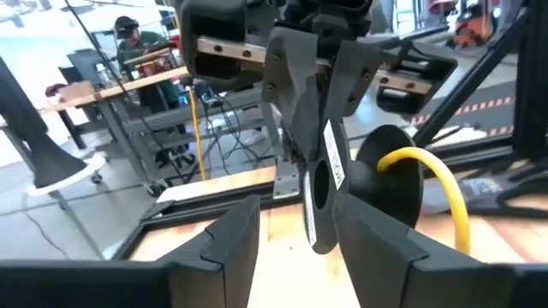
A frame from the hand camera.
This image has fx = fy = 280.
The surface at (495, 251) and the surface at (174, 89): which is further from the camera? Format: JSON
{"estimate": "surface at (174, 89)"}
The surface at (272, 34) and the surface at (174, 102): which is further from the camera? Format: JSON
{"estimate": "surface at (174, 102)"}
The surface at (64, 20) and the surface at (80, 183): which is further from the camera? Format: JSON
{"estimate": "surface at (64, 20)"}
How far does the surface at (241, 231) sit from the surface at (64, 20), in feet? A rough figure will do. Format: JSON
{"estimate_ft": 19}
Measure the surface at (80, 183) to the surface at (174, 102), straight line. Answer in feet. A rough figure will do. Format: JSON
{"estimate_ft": 6}
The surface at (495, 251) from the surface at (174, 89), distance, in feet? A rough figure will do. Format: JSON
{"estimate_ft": 9}
